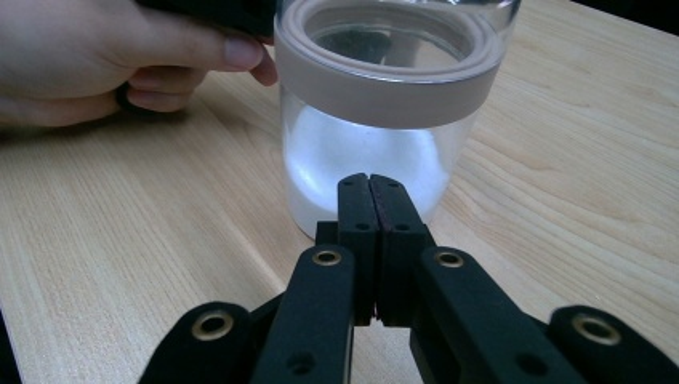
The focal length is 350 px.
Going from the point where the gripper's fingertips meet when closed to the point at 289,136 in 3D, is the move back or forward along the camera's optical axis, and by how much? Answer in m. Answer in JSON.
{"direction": "forward", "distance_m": 0.025}

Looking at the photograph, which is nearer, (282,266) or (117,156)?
(282,266)

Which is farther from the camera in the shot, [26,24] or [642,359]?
[26,24]

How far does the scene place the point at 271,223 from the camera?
175 millimetres

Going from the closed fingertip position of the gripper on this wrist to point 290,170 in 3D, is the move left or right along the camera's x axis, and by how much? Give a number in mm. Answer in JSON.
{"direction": "left", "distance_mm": 30}

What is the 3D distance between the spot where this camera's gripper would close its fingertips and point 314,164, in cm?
3.2

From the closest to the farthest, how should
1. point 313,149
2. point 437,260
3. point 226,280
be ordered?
point 437,260
point 313,149
point 226,280

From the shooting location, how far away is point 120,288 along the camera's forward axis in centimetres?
14.7

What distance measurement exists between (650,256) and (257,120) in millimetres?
235

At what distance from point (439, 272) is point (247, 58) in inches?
5.76

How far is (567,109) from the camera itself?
267mm

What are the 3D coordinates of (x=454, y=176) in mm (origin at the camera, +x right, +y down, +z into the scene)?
(68, -9, 207)

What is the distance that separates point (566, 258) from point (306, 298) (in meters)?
0.164

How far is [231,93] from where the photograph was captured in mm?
249

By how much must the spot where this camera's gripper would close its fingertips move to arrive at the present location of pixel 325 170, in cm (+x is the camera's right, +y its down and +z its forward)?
(-1.4, -1.5, 1.9)

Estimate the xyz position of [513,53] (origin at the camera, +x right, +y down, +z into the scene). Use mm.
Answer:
(164, -130, 325)

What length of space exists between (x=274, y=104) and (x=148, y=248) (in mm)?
128

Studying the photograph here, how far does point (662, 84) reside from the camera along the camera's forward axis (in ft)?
1.003

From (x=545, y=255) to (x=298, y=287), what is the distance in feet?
0.514

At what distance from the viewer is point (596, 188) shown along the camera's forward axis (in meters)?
0.210

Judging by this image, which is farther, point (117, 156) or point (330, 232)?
point (117, 156)

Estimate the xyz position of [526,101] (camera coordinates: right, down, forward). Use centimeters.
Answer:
(14.6, -7.0, 26.9)

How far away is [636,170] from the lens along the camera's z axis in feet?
0.732

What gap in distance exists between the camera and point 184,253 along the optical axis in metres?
0.160

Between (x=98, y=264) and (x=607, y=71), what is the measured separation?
0.411 meters

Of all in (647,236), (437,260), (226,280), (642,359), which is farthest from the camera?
(647,236)

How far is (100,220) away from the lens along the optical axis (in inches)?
6.67
